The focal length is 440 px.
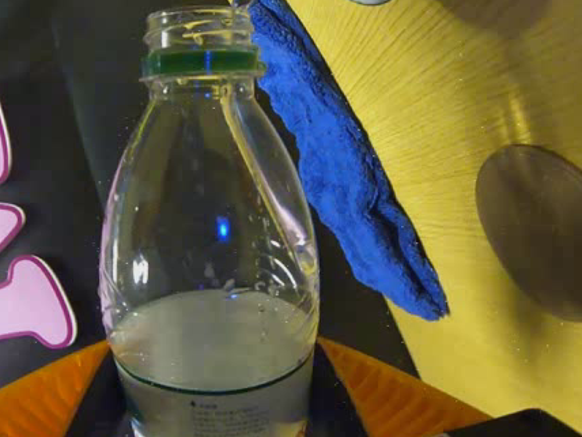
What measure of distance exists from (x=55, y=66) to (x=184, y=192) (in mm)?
448

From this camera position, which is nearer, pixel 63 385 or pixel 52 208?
pixel 63 385

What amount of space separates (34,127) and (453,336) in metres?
0.468

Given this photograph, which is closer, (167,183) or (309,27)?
(167,183)

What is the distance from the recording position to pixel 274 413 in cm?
10.5

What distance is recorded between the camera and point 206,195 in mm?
91

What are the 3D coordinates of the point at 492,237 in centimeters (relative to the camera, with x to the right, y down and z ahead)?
(9.3, 1.3, 18.7)

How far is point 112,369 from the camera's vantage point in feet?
0.385

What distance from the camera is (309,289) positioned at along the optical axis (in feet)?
0.360

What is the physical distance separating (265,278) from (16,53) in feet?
1.614

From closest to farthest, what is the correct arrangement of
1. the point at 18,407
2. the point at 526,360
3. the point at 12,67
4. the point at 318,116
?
the point at 18,407
the point at 526,360
the point at 318,116
the point at 12,67

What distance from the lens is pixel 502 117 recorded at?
5.49 inches

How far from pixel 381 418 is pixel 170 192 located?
0.256ft

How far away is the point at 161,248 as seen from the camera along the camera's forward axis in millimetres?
92

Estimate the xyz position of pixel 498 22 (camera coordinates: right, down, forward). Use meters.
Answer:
(0.066, -0.062, 0.110)

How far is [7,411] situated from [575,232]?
0.574 feet

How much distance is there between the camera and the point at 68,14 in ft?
1.406

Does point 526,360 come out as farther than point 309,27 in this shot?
No

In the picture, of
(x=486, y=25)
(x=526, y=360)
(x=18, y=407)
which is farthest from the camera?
(x=526, y=360)

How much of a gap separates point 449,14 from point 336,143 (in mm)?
211

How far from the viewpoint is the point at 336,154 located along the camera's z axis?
35.4 cm

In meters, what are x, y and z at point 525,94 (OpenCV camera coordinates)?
(0.076, -0.039, 0.120)

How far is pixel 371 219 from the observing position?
318 mm
